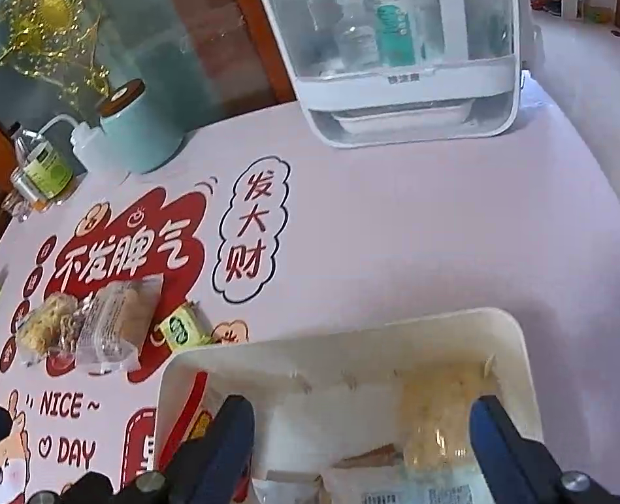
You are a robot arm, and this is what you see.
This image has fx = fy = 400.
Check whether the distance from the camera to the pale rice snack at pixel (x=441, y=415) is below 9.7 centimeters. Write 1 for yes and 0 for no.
0

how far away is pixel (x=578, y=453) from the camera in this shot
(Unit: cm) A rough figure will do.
21 centimeters from the camera.

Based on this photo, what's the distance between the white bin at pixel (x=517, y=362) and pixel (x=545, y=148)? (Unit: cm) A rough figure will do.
roughly 30 centimeters

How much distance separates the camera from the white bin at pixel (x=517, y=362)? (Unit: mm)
Depth: 202 millimeters.

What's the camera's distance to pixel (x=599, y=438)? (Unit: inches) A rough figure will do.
It's roughly 8 inches from the lens.

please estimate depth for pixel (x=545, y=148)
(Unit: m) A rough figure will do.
Roughly 0.39 meters from the viewpoint.

